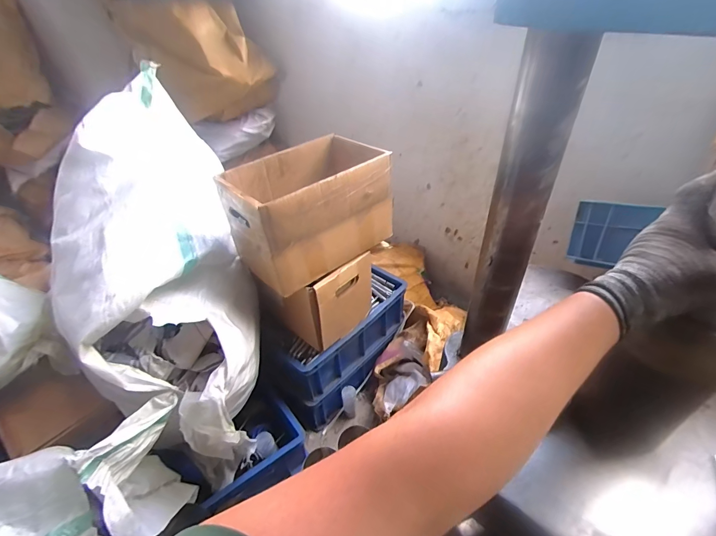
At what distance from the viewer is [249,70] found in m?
1.227

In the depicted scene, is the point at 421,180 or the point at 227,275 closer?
the point at 227,275

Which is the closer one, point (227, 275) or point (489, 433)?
point (489, 433)

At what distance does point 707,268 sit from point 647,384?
25.0cm

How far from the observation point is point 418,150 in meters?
1.162

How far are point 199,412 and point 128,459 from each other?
133 mm

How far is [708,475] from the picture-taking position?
1.493ft

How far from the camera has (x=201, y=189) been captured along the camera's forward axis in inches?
41.52

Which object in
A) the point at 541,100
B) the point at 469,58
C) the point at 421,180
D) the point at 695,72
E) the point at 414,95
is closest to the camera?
the point at 541,100

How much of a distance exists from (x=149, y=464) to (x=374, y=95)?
1185 millimetres

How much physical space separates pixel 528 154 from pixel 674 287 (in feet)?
0.604

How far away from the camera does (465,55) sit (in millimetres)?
956

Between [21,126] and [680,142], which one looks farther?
[21,126]

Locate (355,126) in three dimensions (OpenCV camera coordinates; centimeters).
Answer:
(-0.8, -51.0, 130.8)

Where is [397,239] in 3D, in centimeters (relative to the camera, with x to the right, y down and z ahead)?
(16.0, -11.1, 141.8)

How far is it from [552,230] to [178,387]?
1001mm

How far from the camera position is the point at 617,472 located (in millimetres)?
476

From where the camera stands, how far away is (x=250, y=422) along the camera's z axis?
0.992 m

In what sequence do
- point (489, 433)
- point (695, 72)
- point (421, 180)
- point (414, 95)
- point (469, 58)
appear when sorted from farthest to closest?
point (421, 180), point (414, 95), point (469, 58), point (695, 72), point (489, 433)

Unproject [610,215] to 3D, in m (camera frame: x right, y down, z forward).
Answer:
(0.467, -0.096, 0.654)

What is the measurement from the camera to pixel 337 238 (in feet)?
2.385

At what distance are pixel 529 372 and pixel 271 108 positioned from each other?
1515 mm

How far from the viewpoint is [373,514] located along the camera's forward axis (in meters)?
0.199
